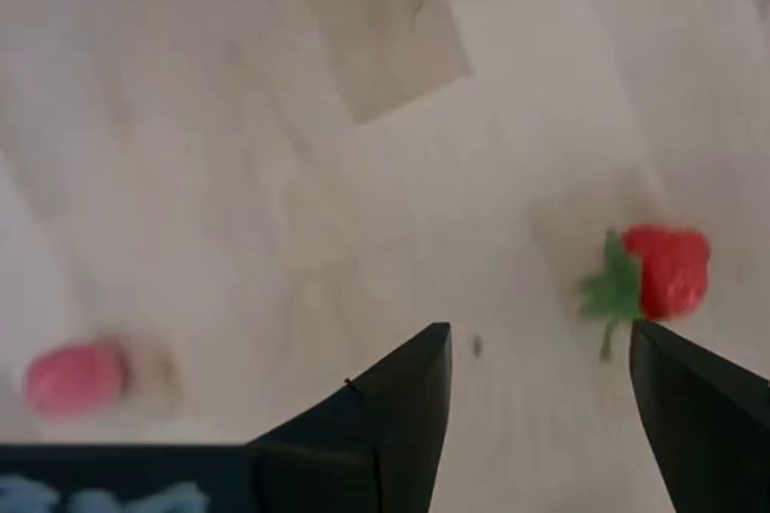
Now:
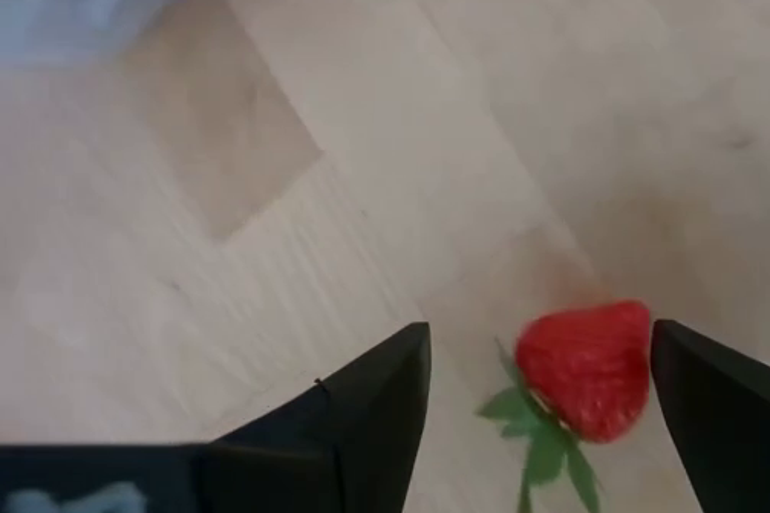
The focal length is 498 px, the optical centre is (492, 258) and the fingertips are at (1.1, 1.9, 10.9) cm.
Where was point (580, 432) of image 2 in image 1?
[657, 309]
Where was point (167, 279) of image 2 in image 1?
[299, 143]
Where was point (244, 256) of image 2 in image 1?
[378, 139]
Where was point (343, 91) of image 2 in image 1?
[502, 24]
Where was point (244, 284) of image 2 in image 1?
[373, 161]
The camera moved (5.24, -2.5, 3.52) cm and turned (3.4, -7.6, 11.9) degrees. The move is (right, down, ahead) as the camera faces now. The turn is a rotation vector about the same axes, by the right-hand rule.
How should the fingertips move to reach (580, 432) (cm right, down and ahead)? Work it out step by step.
Match in image 1: (657, 309)
Lens distortion: small
With the camera's turn undone = (657, 309) rotated by (-3.4, 7.6, -11.9) degrees = (746, 298)
Parallax in x = 746 - 580 = 166 px
Pixels from centre = 746 - 492 = 254 px
Depth = (focal length * move right - pixels from centre * move ahead) / parallax = (498 * 5.24 - 254 * 3.52) / 166 = (2609.52 - 894.08) / 166 = 1715.44 / 166 = 10.3 cm
Right of the camera = (x - centre x) * depth / focal length = (580 - 492) * 10.3 / 498 = 1.8 cm
Down from the camera = (y - centre y) * depth / focal length = (432 - 258) * 10.3 / 498 = 3.6 cm
From the fingertips = (right, down, depth) - fingertips = (1.8, 3.6, 10.3) - (1.1, 1.9, 10.9) = (0.7, 1.7, -0.6) cm
Between the fingers? maybe
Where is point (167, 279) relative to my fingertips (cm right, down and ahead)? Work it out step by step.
Match in image 1: (299, 143)
Lens distortion: small
With the camera's turn undone = (299, 143) rotated by (-3.4, 7.6, -11.9) degrees = (357, 211)
Parallax in x = 357 - 167 = 190 px
Pixels from centre = 357 - 492 = -135 px
Depth = (focal length * move right - pixels from centre * move ahead) / parallax = (498 * 5.24 - (-135) * 3.52) / 190 = (2609.52 - (-475.2)) / 190 = 3084.72 / 190 = 16.2 cm
Right of the camera = (x - centre x) * depth / focal length = (167 - 492) * 16.2 / 498 = -10.6 cm
Down from the camera = (y - centre y) * depth / focal length = (279 - 258) * 16.2 / 498 = 0.7 cm
From the fingertips = (right, down, depth) - fingertips = (-10.6, 0.7, 16.2) - (1.1, 1.9, 10.9) = (-11.7, -1.2, 5.3) cm
Between the fingers? no
